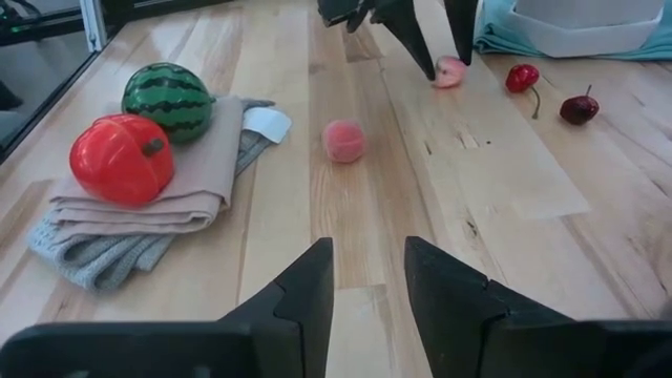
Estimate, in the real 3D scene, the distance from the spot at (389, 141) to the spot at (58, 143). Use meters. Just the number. 0.344
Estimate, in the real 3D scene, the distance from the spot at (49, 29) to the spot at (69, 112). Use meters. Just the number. 0.344
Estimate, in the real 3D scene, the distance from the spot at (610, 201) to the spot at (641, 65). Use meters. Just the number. 0.170
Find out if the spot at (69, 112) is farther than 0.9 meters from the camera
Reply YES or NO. NO
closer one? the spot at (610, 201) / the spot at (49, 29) spot at (610, 201)
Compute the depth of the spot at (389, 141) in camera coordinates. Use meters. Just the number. 0.276
